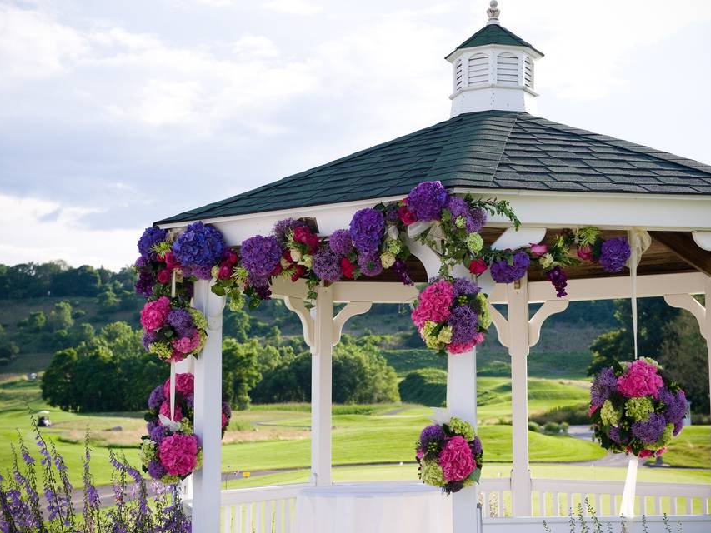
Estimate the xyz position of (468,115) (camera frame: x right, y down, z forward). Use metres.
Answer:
(1.28, -1.71, 9.57)

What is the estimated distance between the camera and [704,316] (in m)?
9.68

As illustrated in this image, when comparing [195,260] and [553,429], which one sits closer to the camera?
[195,260]

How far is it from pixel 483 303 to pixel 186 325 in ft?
9.14

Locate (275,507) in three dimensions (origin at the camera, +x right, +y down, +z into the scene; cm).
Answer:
(-92, 277, 972)

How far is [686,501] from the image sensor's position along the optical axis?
31.5 feet

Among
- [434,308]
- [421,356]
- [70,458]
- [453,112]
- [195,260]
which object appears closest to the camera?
[434,308]

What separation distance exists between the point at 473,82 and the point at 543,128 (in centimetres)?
158

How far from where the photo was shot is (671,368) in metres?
30.2

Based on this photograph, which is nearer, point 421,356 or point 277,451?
point 277,451

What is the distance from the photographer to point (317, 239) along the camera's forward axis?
7.18m

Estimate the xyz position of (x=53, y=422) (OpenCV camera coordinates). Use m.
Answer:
(-10.95, 5.67, 30.72)

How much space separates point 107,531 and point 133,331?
26449 mm

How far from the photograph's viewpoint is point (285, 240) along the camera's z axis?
729 cm

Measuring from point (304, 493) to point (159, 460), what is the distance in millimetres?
1344

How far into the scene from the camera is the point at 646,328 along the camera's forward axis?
32.0 metres

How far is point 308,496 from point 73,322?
98.2ft

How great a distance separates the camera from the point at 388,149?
884 cm

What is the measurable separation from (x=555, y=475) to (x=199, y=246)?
23108mm

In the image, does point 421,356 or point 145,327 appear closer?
point 145,327

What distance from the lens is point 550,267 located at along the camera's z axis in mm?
6849

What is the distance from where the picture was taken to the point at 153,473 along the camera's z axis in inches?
301

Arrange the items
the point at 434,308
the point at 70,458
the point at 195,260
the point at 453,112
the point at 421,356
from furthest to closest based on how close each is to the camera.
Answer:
the point at 421,356 → the point at 70,458 → the point at 453,112 → the point at 195,260 → the point at 434,308
